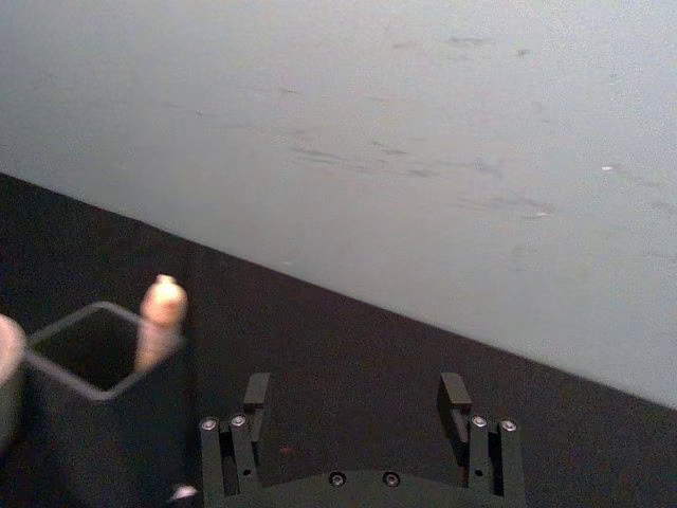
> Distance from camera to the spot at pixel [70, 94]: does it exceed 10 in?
Yes
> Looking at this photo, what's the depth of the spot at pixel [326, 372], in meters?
0.387 m
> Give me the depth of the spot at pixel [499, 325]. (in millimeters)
441 mm
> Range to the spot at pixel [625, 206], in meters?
0.351 m
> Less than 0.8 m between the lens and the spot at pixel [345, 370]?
Yes
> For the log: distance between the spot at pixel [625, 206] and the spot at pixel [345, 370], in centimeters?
28.4 cm
